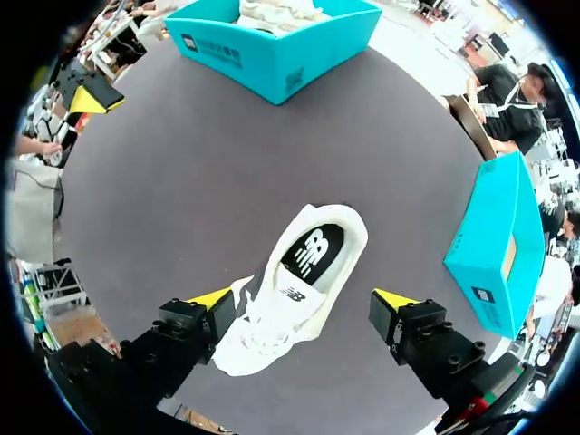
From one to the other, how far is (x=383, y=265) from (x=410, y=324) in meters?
0.234

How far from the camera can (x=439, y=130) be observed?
0.306 meters

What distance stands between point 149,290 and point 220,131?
0.995ft

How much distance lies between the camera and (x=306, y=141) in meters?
0.277

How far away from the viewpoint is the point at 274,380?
25.3cm

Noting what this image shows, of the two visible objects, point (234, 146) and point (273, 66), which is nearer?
point (273, 66)

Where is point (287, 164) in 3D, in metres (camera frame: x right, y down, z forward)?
(-0.023, -0.087, 0.273)

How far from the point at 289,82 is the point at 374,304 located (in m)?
0.301

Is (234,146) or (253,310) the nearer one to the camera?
(253,310)

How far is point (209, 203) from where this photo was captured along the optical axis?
0.855 feet

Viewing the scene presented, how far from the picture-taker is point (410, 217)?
0.287 m

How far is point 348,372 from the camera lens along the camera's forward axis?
0.265 metres

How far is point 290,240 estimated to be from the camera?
0.603 feet

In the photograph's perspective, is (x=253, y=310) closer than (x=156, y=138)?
Yes

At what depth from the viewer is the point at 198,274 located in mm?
254

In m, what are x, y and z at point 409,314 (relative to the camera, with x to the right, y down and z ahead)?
(0.046, 0.040, 0.067)

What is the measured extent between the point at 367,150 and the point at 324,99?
12.0 cm

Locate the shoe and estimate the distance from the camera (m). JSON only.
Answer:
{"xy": [290, 299], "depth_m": 0.172}
